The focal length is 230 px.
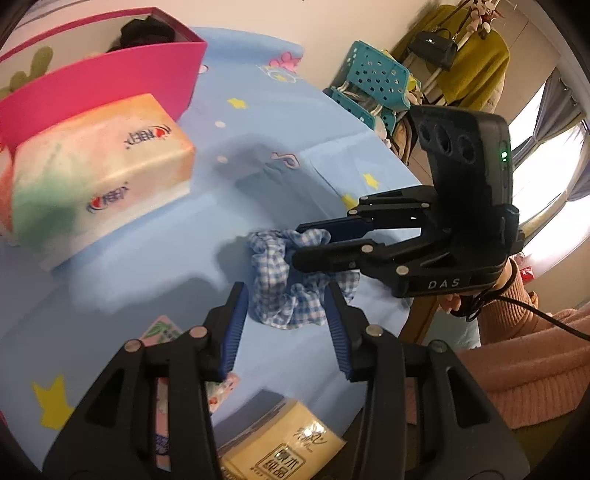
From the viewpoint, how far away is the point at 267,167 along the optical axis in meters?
0.215

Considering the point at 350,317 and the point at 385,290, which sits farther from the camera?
the point at 385,290

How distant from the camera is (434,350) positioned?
0.198 feet

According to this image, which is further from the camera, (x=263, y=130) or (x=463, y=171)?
(x=263, y=130)

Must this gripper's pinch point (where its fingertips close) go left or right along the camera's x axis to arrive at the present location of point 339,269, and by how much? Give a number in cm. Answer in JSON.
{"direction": "right", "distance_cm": 3.3}

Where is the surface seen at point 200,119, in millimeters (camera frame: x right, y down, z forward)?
(-94, -123, 214)

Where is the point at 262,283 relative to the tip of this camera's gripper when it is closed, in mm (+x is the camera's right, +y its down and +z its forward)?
(-14, -4, 5)

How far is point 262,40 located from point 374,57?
0.436 m

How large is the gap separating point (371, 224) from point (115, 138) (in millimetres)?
183

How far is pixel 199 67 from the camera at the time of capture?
6.00 inches

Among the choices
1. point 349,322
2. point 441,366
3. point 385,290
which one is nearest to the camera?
point 441,366

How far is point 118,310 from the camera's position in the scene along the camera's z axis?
4.09 inches

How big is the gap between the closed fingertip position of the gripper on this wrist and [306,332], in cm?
4.5

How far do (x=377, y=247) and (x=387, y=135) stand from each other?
990mm

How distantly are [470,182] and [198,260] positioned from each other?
18.2cm

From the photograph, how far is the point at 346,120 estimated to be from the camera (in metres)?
0.366

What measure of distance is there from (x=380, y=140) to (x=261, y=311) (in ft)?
1.310

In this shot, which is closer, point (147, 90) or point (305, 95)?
point (147, 90)

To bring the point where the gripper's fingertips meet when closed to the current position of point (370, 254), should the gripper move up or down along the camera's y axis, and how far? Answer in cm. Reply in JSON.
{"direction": "up", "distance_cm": 2.2}

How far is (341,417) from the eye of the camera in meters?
0.123

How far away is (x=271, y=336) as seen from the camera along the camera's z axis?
0.458ft

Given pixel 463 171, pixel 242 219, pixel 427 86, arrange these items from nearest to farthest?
pixel 463 171, pixel 242 219, pixel 427 86

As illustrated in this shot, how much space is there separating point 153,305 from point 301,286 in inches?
3.78

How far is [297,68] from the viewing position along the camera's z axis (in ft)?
1.749

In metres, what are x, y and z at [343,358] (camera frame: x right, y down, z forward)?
(0.022, 0.047, 0.074)

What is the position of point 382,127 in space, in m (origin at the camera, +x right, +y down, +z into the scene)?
(0.396, -0.430, 0.797)

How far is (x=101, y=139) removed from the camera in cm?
9.2
